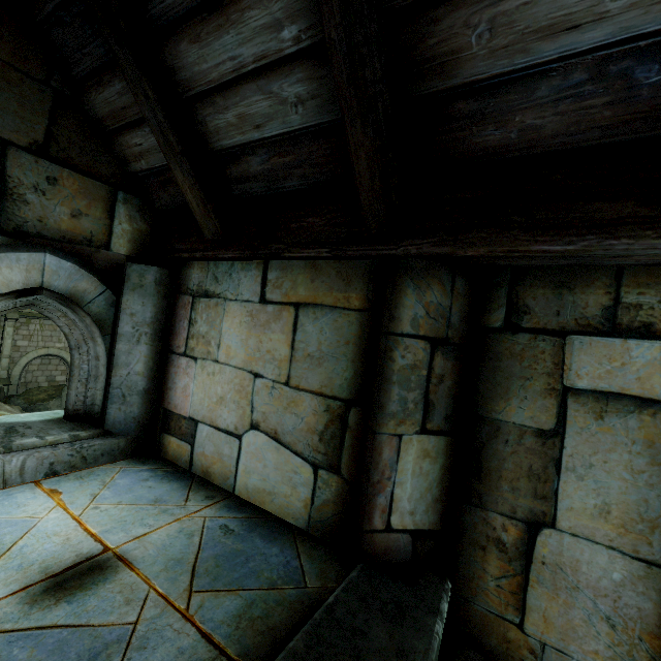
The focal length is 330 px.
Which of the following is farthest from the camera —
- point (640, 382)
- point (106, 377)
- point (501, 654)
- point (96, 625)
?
point (106, 377)

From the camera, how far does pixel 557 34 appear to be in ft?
3.41

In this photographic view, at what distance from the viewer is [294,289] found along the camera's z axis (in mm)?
1946

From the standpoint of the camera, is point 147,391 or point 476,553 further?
point 147,391

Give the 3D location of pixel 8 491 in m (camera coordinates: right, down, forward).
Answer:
(-1.74, 0.87, 1.79)

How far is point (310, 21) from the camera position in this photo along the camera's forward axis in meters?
1.30

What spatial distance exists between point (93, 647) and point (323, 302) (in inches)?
61.6

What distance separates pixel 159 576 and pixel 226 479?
77 centimetres

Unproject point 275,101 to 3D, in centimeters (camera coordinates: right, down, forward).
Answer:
(-26, -110, 158)

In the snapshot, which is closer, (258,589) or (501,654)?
(258,589)

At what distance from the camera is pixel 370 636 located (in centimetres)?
115

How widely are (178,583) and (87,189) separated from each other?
2438mm

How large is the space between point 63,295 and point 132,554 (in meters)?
1.65

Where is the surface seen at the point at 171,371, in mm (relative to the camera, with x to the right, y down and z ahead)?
(-1194, 307, 2488)

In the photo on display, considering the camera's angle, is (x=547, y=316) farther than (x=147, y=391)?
No

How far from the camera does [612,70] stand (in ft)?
3.40

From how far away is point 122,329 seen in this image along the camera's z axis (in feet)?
7.79

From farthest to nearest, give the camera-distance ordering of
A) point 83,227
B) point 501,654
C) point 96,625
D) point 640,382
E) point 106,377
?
point 106,377 > point 83,227 > point 501,654 > point 640,382 > point 96,625

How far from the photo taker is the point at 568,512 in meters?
1.41

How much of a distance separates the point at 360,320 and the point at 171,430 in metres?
1.70

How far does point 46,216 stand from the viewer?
2.10m

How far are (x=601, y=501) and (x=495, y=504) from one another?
0.41 metres

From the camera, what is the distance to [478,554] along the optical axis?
1.57 metres
